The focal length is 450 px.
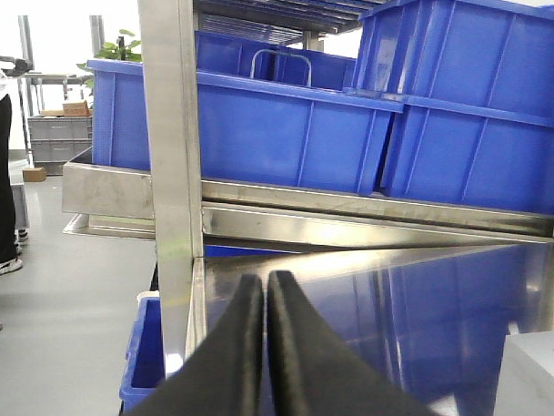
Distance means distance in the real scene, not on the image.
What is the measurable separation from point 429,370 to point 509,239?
15.86 inches

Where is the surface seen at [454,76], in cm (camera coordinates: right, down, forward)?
(27.6, -20.4, 70.7)

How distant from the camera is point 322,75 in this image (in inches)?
61.67

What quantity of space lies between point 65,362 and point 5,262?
882 millimetres

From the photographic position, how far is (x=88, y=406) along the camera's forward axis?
1366 mm

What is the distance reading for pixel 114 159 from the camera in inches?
26.05

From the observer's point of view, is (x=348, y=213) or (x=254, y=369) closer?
(x=254, y=369)

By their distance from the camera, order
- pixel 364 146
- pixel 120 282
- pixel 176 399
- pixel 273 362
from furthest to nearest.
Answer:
pixel 120 282
pixel 364 146
pixel 273 362
pixel 176 399

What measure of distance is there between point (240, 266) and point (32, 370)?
1.282 m

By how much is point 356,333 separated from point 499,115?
46.2cm

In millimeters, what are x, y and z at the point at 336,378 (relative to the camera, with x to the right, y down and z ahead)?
(9, 27, 73)

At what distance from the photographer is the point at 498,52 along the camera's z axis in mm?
702

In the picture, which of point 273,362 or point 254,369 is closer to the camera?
point 254,369

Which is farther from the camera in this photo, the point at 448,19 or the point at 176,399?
the point at 448,19

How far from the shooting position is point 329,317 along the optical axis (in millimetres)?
479

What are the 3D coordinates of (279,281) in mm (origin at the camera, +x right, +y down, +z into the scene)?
(1, 18, 114)

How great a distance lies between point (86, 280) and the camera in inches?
83.10

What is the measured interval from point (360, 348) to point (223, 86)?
15.88 inches

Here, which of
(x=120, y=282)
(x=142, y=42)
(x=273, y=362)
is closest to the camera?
(x=273, y=362)

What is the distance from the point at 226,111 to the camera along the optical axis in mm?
660

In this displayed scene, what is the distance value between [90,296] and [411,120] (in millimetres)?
1705

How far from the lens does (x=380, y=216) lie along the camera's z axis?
0.711 metres

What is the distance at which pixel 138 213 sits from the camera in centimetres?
64.3
